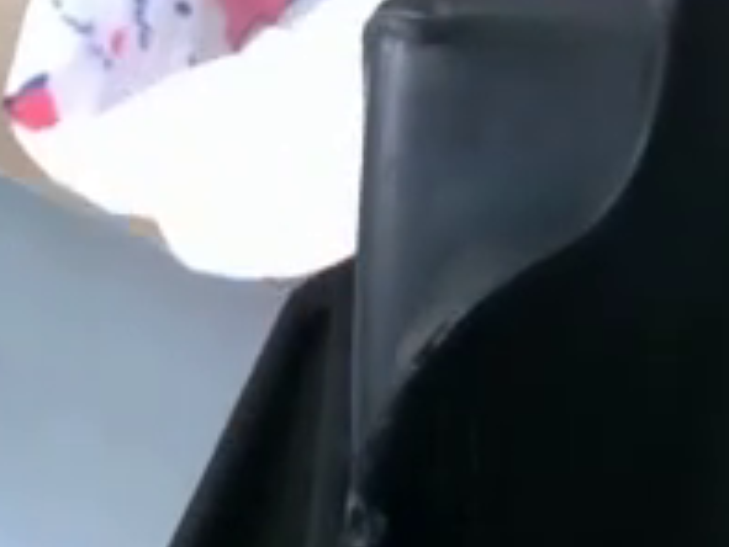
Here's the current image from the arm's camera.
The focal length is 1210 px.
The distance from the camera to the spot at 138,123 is 46.3 centimetres.
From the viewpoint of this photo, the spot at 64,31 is 48.4 centimetres away.
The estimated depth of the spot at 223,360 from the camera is 159.2 centimetres.
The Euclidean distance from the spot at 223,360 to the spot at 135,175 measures 118.1 centimetres.
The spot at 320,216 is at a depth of 42.7 centimetres.
